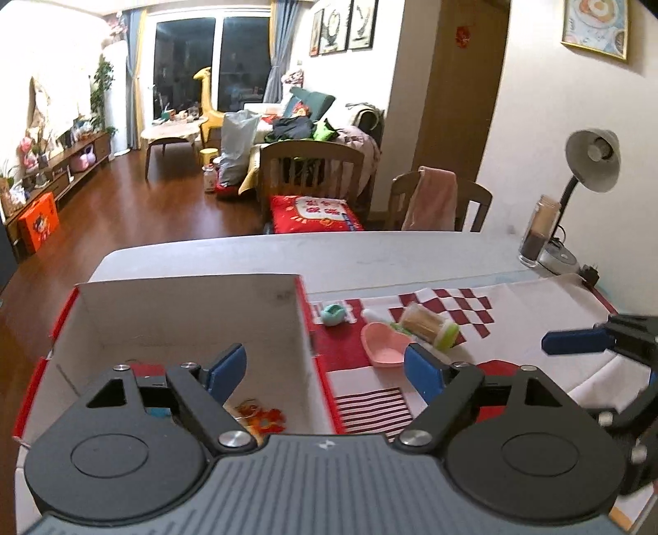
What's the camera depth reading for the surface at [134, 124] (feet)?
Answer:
roughly 11.5 ft
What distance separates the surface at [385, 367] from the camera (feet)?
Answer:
roughly 1.2 ft
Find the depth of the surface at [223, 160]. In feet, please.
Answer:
roughly 7.6 ft
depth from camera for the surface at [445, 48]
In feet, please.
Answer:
roughly 5.5 ft
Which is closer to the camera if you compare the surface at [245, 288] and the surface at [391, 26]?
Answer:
the surface at [245, 288]
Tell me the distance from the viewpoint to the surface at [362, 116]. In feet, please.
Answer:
roughly 6.2 ft
